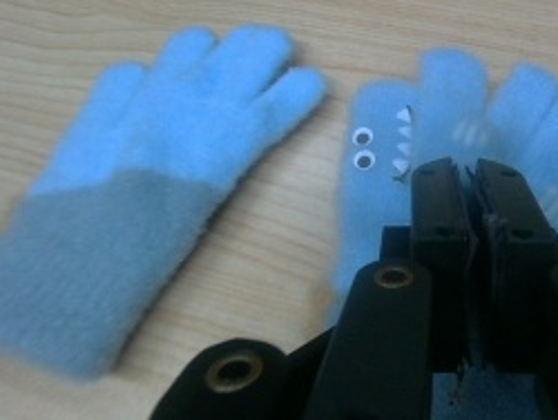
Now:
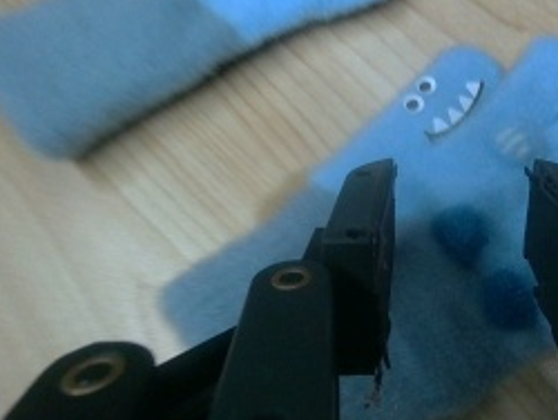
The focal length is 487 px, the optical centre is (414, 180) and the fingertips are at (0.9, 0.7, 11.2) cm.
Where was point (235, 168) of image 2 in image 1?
[266, 302]
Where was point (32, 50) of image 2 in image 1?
[24, 289]
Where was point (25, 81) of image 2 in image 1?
[36, 320]
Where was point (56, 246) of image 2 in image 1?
out of view
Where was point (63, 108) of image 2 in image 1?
[87, 326]
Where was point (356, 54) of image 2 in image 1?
[318, 159]
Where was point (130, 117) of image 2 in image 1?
[148, 304]
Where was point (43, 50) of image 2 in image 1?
[35, 283]
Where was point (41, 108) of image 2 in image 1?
[64, 336]
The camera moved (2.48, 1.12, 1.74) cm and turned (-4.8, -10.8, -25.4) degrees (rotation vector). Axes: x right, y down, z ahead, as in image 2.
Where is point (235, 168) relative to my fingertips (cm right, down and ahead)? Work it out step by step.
Match in image 1: (266, 302)
Lens distortion: small
With the camera's turn undone = (266, 302) rotated by (4.8, 10.8, 25.4) degrees = (334, 205)
Shift in x = 334 - 235 = 99 px
Pixels from centre = 334 - 414 = -80 px
Depth = (focal length × move right - pixels from centre × move ahead) / shift = (487 × 2.48 - (-80) × 1.74) / 99 = (1207.76 - (-139.2)) / 99 = 1346.96 / 99 = 13.6 cm
Right of the camera = (x - centre x) × depth / focal length = (235 - 414) × 13.6 / 487 = -5.0 cm
Down from the camera = (y - centre y) × depth / focal length = (168 - 180) × 13.6 / 487 = -0.3 cm
From the fingertips = (right, down, depth) - fingertips = (-5.0, -0.3, 13.6) - (0.9, 0.7, 11.2) = (-5.9, -1.0, 2.4) cm
Between the fingers? no
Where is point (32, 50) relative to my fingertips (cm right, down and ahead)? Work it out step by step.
Match in image 1: (24, 289)
Lens distortion: small
With the camera's turn undone = (24, 289) rotated by (4.8, 10.8, 25.4) degrees = (155, 101)
Shift in x = 155 - 32 = 123 px
Pixels from centre = 155 - 414 = -259 px
Depth = (focal length × move right - pixels from centre × move ahead) / shift = (487 × 2.48 - (-259) × 1.74) / 123 = (1207.76 - (-450.66)) / 123 = 1658.42 / 123 = 13.5 cm
Right of the camera = (x - centre x) × depth / focal length = (32 - 414) × 13.5 / 487 = -10.6 cm
Down from the camera = (y - centre y) × depth / focal length = (50 - 180) × 13.5 / 487 = -3.6 cm
From the fingertips = (right, down, depth) - fingertips = (-10.6, -3.6, 13.5) - (0.9, 0.7, 11.2) = (-11.5, -4.3, 2.3) cm
Between the fingers? no
